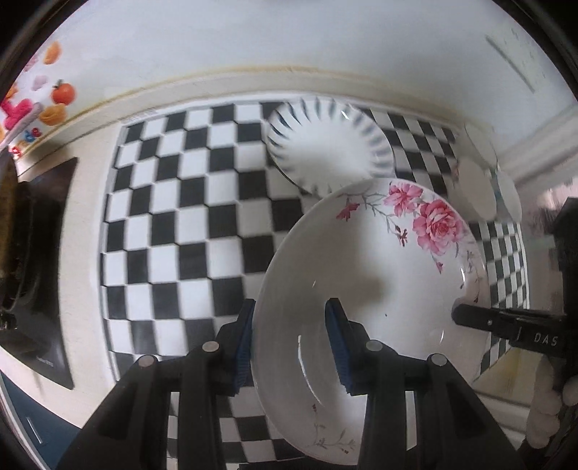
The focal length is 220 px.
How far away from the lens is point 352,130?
0.29 meters

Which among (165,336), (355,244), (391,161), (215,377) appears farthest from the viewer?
(391,161)

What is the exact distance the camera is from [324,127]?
0.28 meters

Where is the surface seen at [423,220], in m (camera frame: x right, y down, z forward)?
(0.109, -0.018, 0.158)

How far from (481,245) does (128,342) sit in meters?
0.57

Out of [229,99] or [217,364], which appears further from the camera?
[229,99]

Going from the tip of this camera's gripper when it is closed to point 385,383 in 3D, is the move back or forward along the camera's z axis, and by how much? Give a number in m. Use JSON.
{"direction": "back", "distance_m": 0.074}

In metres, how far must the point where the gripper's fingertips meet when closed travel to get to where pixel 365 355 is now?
0.07

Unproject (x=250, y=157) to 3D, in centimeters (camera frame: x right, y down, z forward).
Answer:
(-5.2, -10.7, 26.3)

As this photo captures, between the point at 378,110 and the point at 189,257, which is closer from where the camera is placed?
the point at 189,257

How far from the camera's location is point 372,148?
284 millimetres

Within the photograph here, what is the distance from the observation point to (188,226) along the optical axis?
0.773 feet

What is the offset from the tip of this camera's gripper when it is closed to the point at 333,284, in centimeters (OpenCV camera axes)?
(3.0, -0.5, 1.9)

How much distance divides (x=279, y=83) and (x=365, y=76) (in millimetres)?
129

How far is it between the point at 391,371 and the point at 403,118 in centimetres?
41.2

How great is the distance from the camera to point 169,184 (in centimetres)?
24.2

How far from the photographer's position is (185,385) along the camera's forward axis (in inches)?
2.11

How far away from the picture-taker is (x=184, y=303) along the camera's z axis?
21.7 cm

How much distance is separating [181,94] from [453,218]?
367mm

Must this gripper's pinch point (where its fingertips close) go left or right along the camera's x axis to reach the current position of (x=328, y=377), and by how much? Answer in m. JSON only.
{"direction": "right", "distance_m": 0.026}

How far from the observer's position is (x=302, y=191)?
0.26 m

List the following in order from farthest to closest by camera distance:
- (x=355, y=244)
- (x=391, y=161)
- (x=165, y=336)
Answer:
(x=391, y=161), (x=165, y=336), (x=355, y=244)

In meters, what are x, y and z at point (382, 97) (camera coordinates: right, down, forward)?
(0.150, -0.240, 0.287)

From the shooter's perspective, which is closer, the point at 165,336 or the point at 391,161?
the point at 165,336

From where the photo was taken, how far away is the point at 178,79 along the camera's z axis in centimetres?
21.1

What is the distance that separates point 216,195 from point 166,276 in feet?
0.37

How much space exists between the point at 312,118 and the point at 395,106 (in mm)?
168
